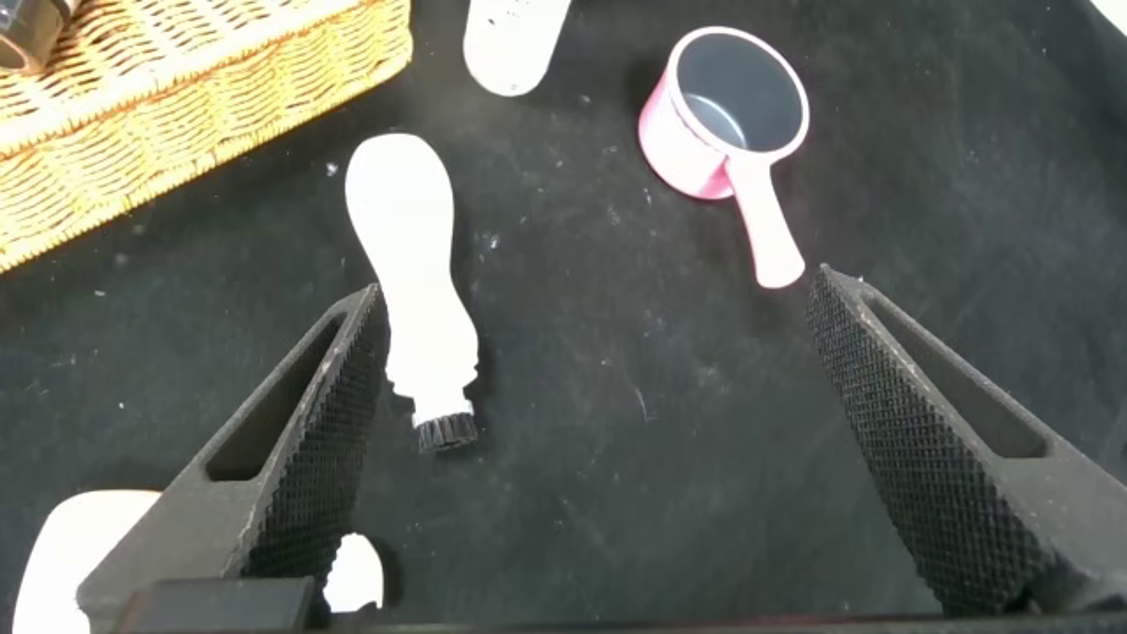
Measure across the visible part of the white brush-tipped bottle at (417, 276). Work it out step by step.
True size: about 14.5 cm
Edge pixels: (385, 137), (457, 444)
Size in pixels = sqrt((457 - 385)^2 + (444 - 137)^2) = 315 px
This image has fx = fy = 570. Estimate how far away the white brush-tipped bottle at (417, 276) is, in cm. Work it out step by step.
Depth = focal length * true size / size in pixels = 570 * 14.5 / 315 = 26.2 cm
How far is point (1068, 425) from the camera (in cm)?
37.0
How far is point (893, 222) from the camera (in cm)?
38.8
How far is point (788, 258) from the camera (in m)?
0.271
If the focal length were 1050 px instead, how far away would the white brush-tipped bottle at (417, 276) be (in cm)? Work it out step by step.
Depth = focal length * true size / size in pixels = 1050 * 14.5 / 315 = 48.3 cm
